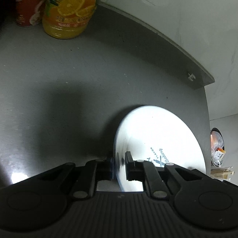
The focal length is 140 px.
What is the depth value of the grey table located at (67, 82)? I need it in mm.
171 mm
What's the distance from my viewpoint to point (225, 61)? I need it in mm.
273 mm
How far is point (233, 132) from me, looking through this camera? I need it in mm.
647 mm
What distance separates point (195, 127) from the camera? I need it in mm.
307 mm
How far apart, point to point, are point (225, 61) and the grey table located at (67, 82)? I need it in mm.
405 mm
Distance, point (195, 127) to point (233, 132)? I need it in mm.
646 mm
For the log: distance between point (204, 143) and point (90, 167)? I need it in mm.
346 mm
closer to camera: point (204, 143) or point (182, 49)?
point (182, 49)
